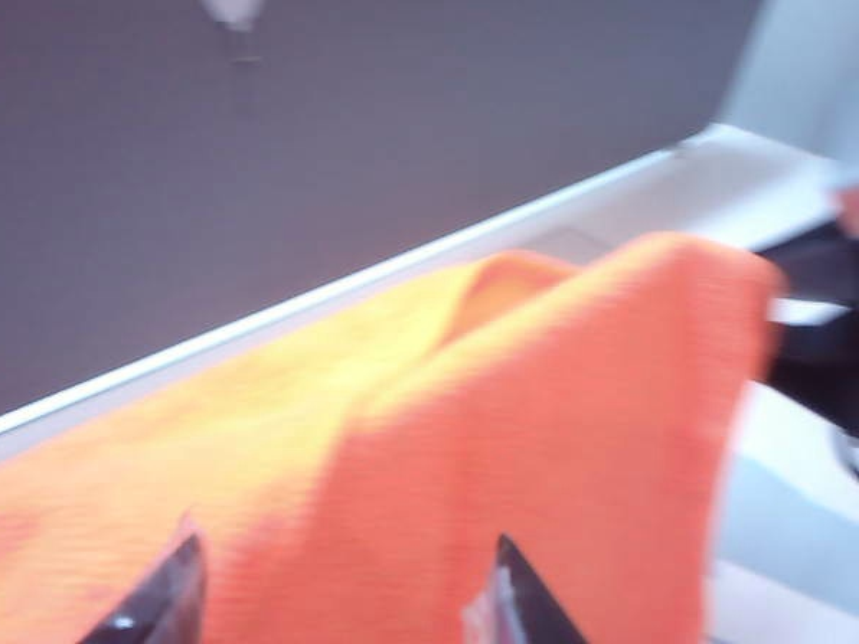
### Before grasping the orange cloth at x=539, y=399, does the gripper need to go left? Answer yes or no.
no

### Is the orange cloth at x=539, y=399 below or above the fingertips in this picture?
above

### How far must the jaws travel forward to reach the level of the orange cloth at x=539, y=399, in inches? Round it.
3

